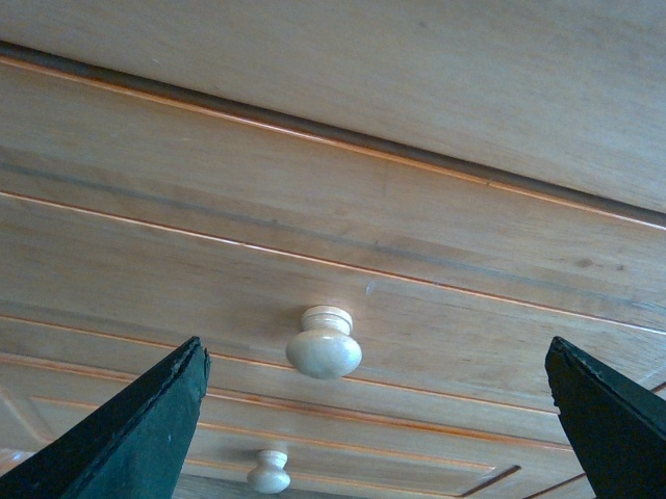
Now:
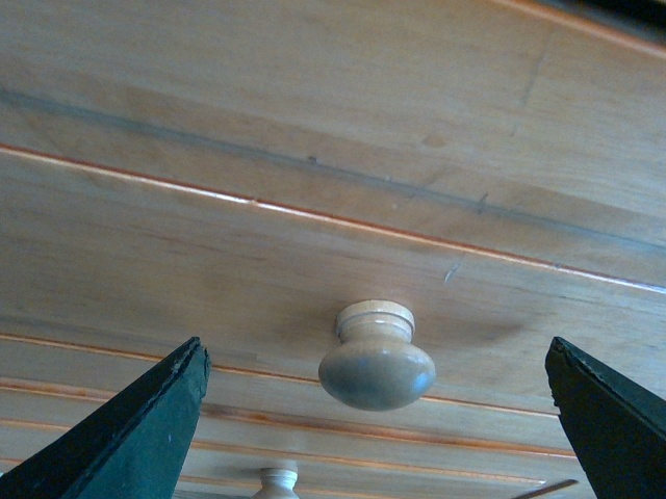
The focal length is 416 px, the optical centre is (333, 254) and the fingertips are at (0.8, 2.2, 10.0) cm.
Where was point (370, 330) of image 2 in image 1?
[319, 324]
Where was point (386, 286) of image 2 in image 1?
[329, 296]
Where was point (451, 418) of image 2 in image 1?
[399, 401]
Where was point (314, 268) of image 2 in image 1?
[283, 284]
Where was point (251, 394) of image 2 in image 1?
[247, 378]
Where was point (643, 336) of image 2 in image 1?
[512, 333]
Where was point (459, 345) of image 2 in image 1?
[387, 339]
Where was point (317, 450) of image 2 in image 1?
[301, 432]
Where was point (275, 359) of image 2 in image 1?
[261, 348]
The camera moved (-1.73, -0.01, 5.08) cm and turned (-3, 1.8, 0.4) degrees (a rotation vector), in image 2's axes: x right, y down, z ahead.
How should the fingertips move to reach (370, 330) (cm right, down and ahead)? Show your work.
In image 1: (319, 324)
Lens distortion: small
Without the rotation = (319, 324) rotated by (3, -1.8, -0.4) degrees = (306, 302)
Shift in x = 306 - 370 = -64 px
Pixels from centre = 306 - 333 = -27 px
Depth = (focal length * move right - pixels from centre * move ahead) / shift = (416 * (-1.73) - (-27) * 5.08) / (-64) = (-719.68 - (-137.16)) / (-64) = -582.52 / (-64) = 9.1 cm
Right of the camera = (x - centre x) * depth / focal length = (370 - 333) * 9.1 / 416 = 0.8 cm
Down from the camera = (y - centre y) * depth / focal length = (330 - 254) * 9.1 / 416 = 1.7 cm
From the fingertips = (right, down, depth) - fingertips = (0.8, 1.7, 9.1) - (0.8, 2.2, 10.0) = (0.0, -0.5, -0.9) cm
Between the fingers? yes
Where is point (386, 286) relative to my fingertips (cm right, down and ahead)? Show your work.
In image 1: (329, 296)
Lens distortion: small
Without the rotation = (329, 296) rotated by (3, -1.8, -0.4) degrees = (316, 274)
Shift in x = 316 - 386 = -70 px
Pixels from centre = 316 - 333 = -17 px
Depth = (focal length * move right - pixels from centre * move ahead) / shift = (416 * (-1.73) - (-17) * 5.08) / (-70) = (-719.68 - (-86.36)) / (-70) = -633.32 / (-70) = 9.0 cm
Right of the camera = (x - centre x) * depth / focal length = (386 - 333) * 9.0 / 416 = 1.1 cm
Down from the camera = (y - centre y) * depth / focal length = (286 - 254) * 9.0 / 416 = 0.7 cm
From the fingertips = (right, down, depth) - fingertips = (1.1, 0.7, 9.0) - (0.8, 2.2, 10.0) = (0.3, -1.5, -1.0) cm
Between the fingers? no
